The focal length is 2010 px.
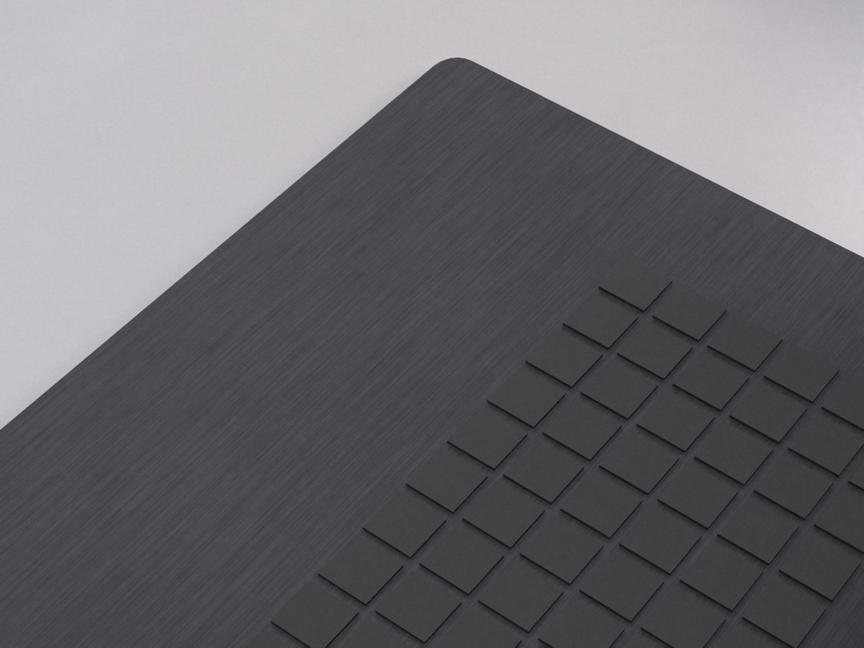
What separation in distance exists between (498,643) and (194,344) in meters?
0.133

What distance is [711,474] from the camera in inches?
21.81

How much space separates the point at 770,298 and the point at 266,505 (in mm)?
167

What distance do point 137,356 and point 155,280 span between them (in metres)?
0.044

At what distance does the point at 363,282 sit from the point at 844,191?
0.541 ft

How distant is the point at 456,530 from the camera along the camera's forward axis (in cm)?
53.7

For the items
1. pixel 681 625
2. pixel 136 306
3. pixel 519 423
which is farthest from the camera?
pixel 136 306

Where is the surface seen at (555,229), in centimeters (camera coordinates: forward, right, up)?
(61.8, 3.8, 2.9)

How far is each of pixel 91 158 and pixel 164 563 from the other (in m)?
0.174

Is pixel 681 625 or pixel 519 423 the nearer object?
pixel 681 625

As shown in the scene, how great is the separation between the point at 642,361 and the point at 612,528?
62 mm

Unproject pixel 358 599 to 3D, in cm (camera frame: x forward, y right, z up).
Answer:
(52.1, -1.9, -7.1)

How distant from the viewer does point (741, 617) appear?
522 mm

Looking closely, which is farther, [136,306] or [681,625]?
[136,306]

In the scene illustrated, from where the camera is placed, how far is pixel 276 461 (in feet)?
1.812

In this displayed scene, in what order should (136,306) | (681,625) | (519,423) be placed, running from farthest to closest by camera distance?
(136,306) → (519,423) → (681,625)

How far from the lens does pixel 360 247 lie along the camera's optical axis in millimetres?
610

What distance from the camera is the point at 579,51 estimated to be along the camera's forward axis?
27.36 inches

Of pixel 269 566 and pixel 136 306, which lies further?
pixel 136 306

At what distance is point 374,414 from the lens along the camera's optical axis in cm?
56.5

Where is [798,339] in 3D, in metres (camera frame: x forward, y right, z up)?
(0.589, 0.107, -0.005)

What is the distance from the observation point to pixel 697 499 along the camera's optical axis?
547mm

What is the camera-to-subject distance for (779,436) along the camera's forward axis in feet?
1.846
